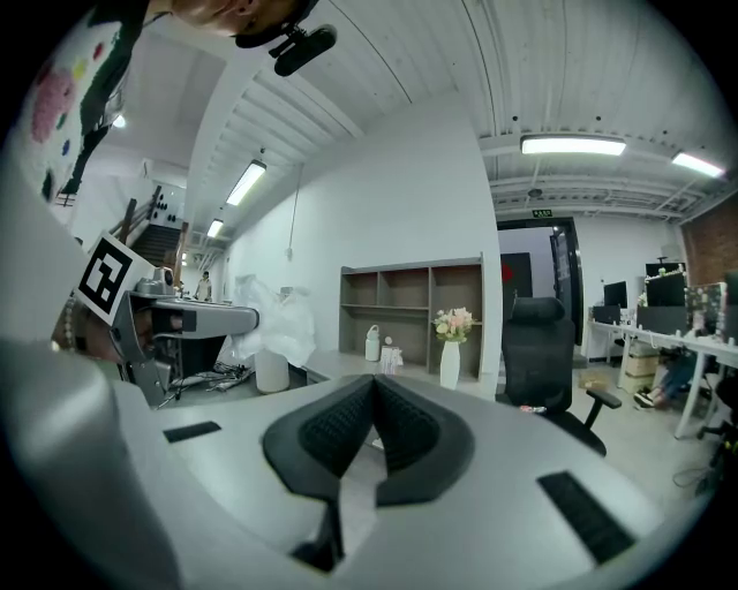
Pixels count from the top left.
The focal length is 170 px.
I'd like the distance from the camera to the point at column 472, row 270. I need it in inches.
33 inches

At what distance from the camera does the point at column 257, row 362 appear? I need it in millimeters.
1174 millimeters

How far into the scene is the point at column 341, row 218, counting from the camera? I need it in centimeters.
143 centimeters

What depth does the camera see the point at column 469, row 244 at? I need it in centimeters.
85 centimeters

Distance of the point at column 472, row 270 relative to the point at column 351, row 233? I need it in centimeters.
93 centimeters

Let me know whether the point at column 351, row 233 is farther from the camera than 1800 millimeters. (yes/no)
No

